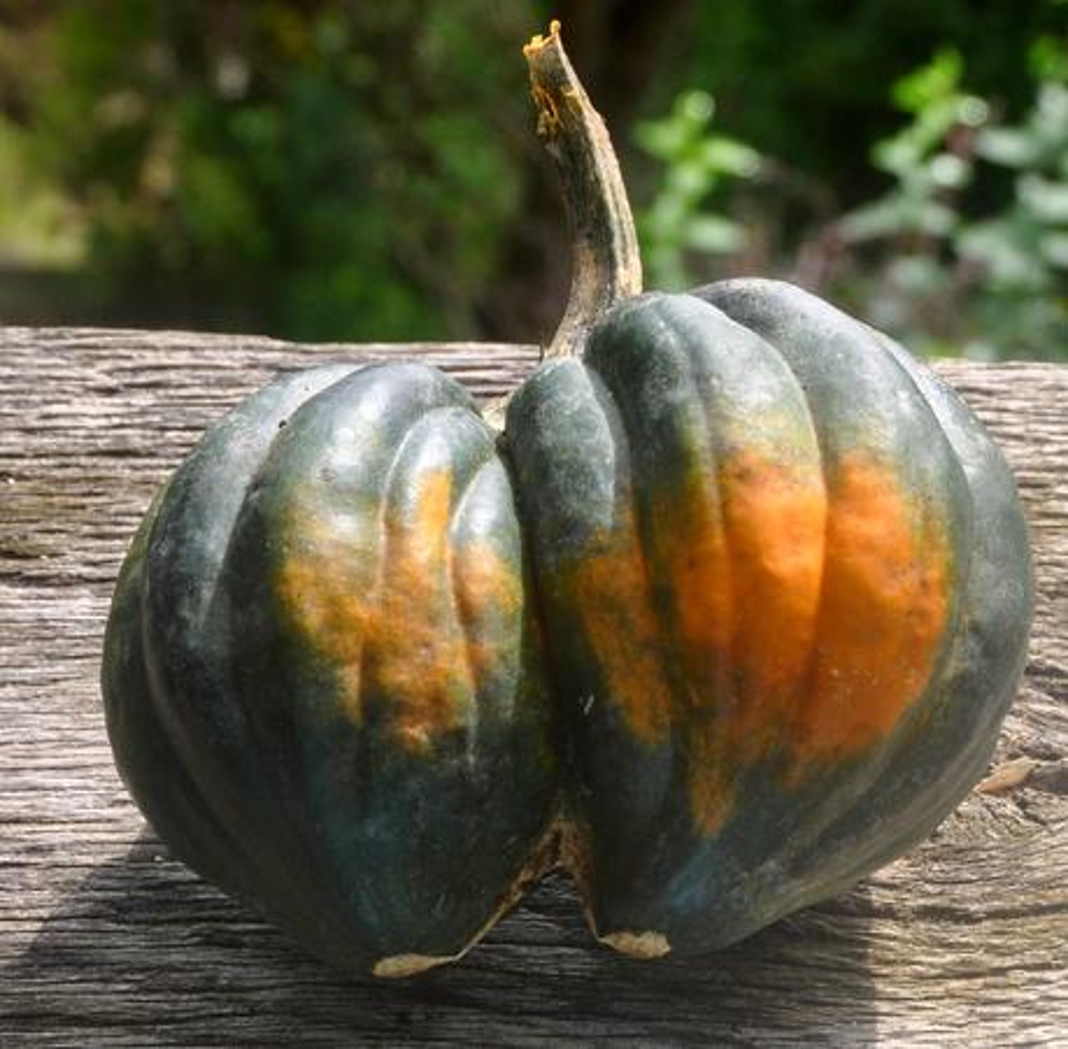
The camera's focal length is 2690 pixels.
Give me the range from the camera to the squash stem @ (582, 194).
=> 53.8 centimeters
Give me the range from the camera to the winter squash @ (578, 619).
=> 44.7 centimeters
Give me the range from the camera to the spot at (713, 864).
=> 44.9 centimeters
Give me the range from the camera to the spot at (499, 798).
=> 45.0 centimeters
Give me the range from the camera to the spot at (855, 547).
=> 44.0 centimeters
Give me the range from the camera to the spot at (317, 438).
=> 45.9 centimeters
